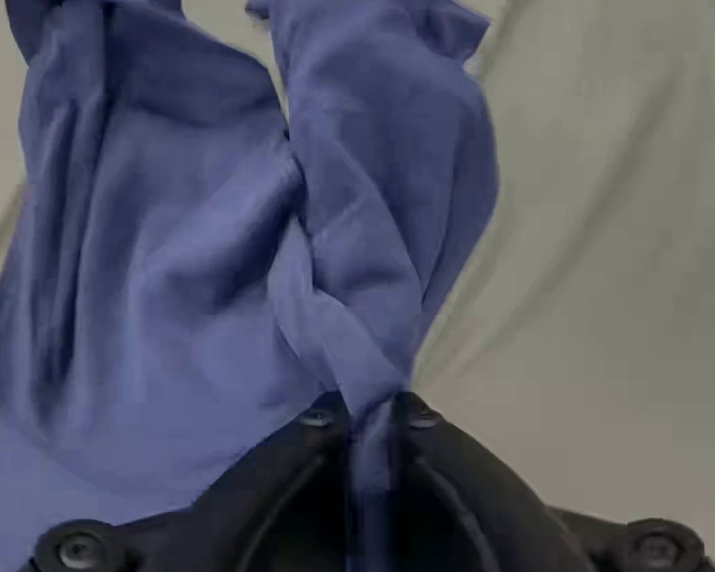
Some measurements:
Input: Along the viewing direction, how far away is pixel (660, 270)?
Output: The distance between the lens and pixel (660, 270) is 16 centimetres.
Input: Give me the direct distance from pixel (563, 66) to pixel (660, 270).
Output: The distance of pixel (563, 66) from pixel (660, 270) is about 12 centimetres.
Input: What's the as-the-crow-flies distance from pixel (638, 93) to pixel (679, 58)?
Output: The distance separating pixel (638, 93) and pixel (679, 58) is roughly 7 centimetres.
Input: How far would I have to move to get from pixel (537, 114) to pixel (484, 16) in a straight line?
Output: The 3D distance between pixel (537, 114) and pixel (484, 16) comes to 7 centimetres.
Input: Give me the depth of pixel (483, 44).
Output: Along the camera's viewing axis, pixel (483, 44) is 17 centimetres out.
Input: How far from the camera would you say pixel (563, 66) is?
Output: The photo places pixel (563, 66) at a depth of 17 centimetres.
